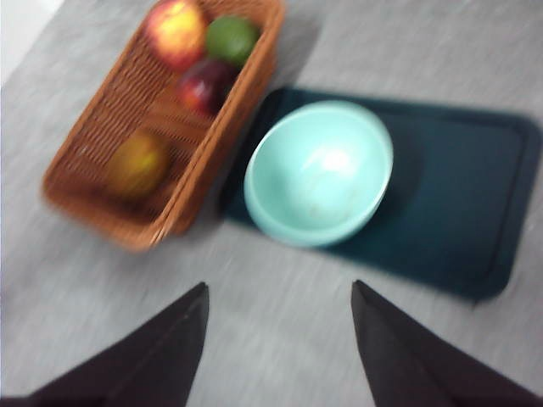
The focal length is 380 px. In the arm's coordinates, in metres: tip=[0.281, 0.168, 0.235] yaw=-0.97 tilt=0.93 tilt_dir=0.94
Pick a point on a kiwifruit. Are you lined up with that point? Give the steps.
Kiwifruit: at (136, 164)
Spot straight below the gripper: (386, 361)
Offset right in the picture: about -0.222 m
Offset up in the picture: about 0.191 m
Picture right, in the arm's axes = (cos(yaw), sin(yaw)) = (cos(-0.97), sin(-0.97)) = (0.565, -0.825)
Picture up, in the arm's axes = (-sin(yaw), cos(yaw)) = (0.825, 0.565)
Move = offset right * picture right + offset up * picture up = -0.222 * (0.565, -0.825) + 0.191 * (0.825, 0.565) = (0.032, 0.291) m
Target = tip + move = (0.281, 0.168) + (0.032, 0.291) = (0.313, 0.459) m
Length of the move = sqrt(0.032^2 + 0.291^2) = 0.293 m
Lined up (within 0.02 m)? 0.293 >= 0.02, so no
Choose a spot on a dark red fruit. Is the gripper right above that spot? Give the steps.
Dark red fruit: at (205, 85)
Spot straight below the gripper: (386, 361)
Offset right in the picture: about -0.137 m
Offset up in the picture: about 0.260 m
Picture right, in the arm's axes = (cos(yaw), sin(yaw)) = (cos(-0.97), sin(-0.97)) = (0.565, -0.825)
Picture up, in the arm's axes = (-sin(yaw), cos(yaw)) = (0.825, 0.565)
Move = offset right * picture right + offset up * picture up = -0.137 * (0.565, -0.825) + 0.260 * (0.825, 0.565) = (0.137, 0.260) m
Target = tip + move = (0.281, 0.168) + (0.137, 0.260) = (0.418, 0.428) m
Length of the move = sqrt(0.137^2 + 0.260^2) = 0.294 m
Lined up (within 0.02 m)? 0.294 >= 0.02, so no
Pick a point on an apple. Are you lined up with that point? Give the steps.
Apple: at (176, 30)
Spot straight below the gripper: (386, 361)
Offset right in the picture: about -0.177 m
Offset up in the picture: about 0.345 m
Picture right, in the arm's axes = (cos(yaw), sin(yaw)) = (cos(-0.97), sin(-0.97)) = (0.565, -0.825)
Picture up, in the arm's axes = (-sin(yaw), cos(yaw)) = (0.825, 0.565)
Move = offset right * picture right + offset up * picture up = -0.177 * (0.565, -0.825) + 0.345 * (0.825, 0.565) = (0.185, 0.341) m
Target = tip + move = (0.281, 0.168) + (0.185, 0.341) = (0.466, 0.509) m
Length of the move = sqrt(0.185^2 + 0.341^2) = 0.388 m
Lined up (within 0.02 m)? 0.388 >= 0.02, so no
